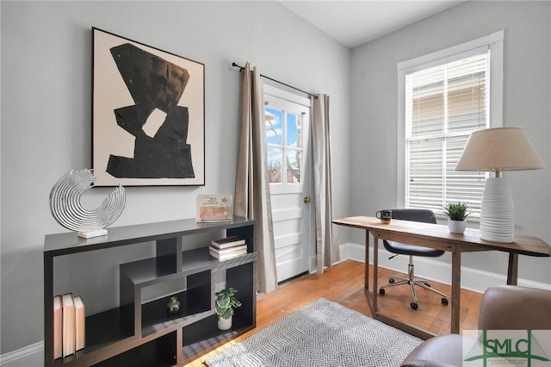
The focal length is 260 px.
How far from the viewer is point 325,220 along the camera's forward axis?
3.19m

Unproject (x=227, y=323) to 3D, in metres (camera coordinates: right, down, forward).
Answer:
(-0.35, 1.04, 1.92)

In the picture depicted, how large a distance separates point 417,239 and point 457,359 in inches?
39.3

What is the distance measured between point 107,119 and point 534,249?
269cm

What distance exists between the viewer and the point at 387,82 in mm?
3354

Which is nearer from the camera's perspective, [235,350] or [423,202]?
[235,350]

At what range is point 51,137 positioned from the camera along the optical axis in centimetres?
153

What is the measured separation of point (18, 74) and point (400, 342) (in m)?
2.91

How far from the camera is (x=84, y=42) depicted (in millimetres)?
1634

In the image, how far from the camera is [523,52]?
7.93 ft

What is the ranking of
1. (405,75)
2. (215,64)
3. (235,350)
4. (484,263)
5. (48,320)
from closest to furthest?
(48,320), (235,350), (215,64), (484,263), (405,75)

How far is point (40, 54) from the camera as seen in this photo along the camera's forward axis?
149 cm

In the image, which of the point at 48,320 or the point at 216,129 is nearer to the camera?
the point at 48,320

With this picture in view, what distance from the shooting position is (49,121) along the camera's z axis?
152cm

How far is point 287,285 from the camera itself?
2826mm

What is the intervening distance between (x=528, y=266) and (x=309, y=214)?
84.1 inches

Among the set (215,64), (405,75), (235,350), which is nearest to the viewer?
(235,350)

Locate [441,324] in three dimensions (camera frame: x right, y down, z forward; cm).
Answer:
(132, 112, 207)

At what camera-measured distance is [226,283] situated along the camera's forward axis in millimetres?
2184

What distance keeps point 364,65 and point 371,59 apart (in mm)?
117

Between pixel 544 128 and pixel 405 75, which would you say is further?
pixel 405 75

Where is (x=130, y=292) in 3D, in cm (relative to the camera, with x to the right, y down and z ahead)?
(-83, 63, 149)

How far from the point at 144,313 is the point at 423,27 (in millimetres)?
3985
